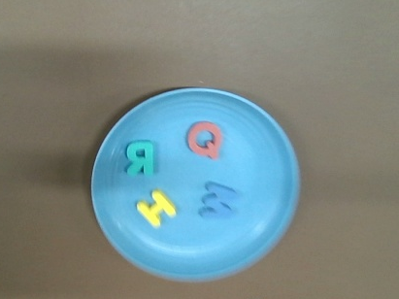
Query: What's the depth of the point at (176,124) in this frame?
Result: Maybe 14.3 inches.
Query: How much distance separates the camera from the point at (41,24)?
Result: Around 13.0 inches.
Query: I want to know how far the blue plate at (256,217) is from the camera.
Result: The blue plate at (256,217) sits about 15.5 inches away.
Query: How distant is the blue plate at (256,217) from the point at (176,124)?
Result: Estimated: 5.1 inches.
